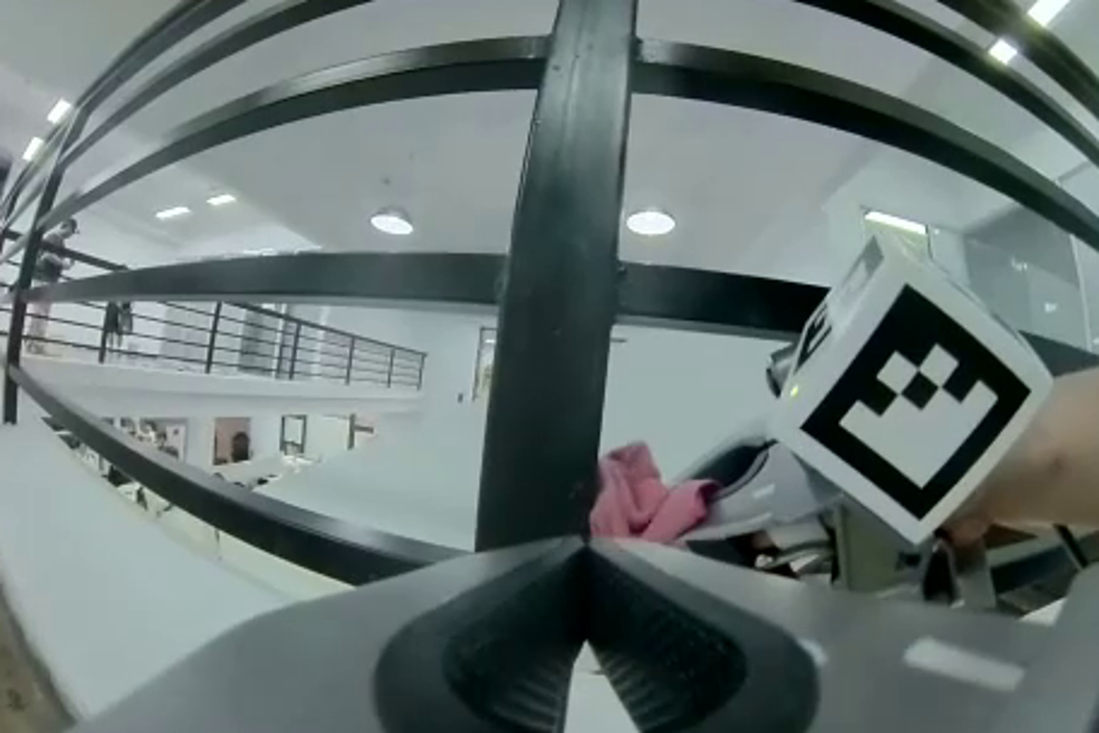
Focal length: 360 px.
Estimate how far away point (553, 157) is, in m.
0.187
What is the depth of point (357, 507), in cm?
159.9
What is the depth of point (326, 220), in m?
4.160
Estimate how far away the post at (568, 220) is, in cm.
19.0
